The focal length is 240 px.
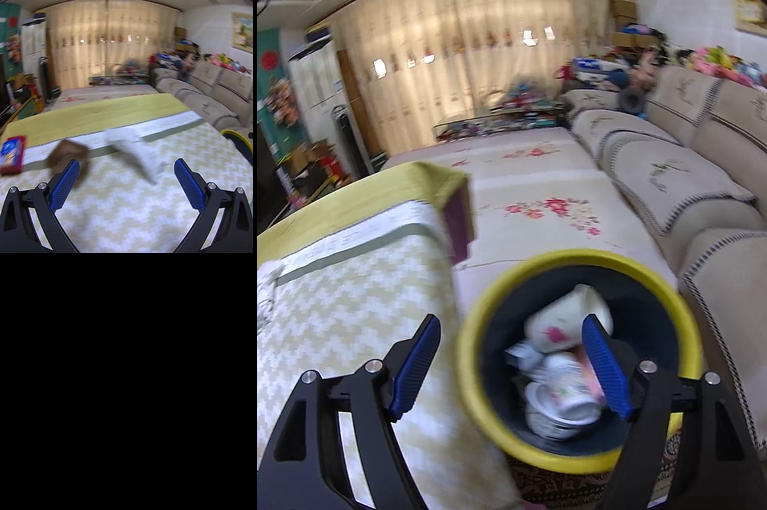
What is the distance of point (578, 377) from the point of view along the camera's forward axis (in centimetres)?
22.4

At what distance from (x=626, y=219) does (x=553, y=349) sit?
3.114ft

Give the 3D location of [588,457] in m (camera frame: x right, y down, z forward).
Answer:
(0.060, 0.157, 0.132)

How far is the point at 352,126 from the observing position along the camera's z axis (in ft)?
5.68

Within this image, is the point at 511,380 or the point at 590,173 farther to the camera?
the point at 590,173

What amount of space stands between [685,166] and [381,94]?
2.86 metres

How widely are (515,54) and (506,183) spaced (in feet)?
5.83

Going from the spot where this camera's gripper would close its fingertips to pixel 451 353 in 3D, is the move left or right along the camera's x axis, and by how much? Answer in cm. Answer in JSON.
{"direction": "left", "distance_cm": 5.0}

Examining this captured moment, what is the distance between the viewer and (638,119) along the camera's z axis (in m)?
1.33

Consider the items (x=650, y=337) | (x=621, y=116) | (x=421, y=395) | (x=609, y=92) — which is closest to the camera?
(x=421, y=395)

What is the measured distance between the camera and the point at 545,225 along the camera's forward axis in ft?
3.45

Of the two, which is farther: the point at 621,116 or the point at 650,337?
the point at 621,116

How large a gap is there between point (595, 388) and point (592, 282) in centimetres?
12.7

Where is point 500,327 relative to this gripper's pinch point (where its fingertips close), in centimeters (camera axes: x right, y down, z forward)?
(-1.3, 4.3, 13.4)

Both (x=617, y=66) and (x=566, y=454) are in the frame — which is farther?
(x=617, y=66)

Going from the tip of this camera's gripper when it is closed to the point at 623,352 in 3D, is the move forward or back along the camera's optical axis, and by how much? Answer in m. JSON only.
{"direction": "back", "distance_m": 0.048}

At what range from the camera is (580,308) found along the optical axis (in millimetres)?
250

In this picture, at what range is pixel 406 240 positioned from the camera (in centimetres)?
25.0

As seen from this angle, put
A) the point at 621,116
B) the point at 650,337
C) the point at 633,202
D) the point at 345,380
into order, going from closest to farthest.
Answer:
the point at 345,380
the point at 650,337
the point at 633,202
the point at 621,116

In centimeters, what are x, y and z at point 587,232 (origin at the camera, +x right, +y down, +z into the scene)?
(32.3, -9.6, 99.1)

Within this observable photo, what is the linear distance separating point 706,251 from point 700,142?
93.9 cm

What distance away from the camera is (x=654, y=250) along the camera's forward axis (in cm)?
86.7

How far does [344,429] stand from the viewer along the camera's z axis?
0.11 meters

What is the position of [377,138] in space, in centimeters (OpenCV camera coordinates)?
(-157.5, -136.3, 226.9)

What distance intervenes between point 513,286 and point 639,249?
81.2 centimetres

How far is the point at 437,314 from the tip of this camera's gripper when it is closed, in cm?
9.1

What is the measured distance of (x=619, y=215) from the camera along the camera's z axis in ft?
3.46
